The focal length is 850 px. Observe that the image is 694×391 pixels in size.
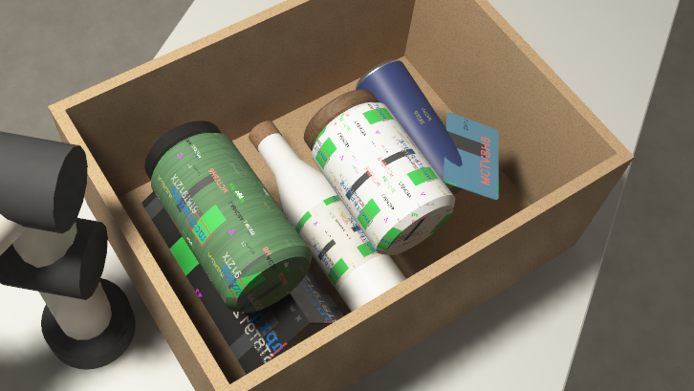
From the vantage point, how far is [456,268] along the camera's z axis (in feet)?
2.23

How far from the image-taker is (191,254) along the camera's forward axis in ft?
2.51

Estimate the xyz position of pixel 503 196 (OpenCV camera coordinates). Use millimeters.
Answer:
(164, 1, 899)

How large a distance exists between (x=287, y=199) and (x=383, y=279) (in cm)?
12.7

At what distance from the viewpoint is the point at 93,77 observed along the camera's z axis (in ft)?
6.84

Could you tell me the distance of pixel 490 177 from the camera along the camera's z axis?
0.77m

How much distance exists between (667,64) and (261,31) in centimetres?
171.7

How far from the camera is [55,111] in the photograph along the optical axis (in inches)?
28.13

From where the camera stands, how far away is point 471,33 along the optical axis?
0.84 m

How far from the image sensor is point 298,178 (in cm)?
82.8

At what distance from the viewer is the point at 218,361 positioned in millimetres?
789

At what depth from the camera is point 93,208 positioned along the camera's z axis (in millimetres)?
819

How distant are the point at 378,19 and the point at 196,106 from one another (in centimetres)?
21.4

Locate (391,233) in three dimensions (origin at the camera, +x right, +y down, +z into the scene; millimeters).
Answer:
(35, 30, 670)

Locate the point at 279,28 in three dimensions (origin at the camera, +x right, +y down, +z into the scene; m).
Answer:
(-0.063, -0.157, 0.802)

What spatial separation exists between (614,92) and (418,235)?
0.40 metres

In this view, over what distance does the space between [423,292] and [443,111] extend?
322 mm

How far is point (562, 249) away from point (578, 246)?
0.03 meters
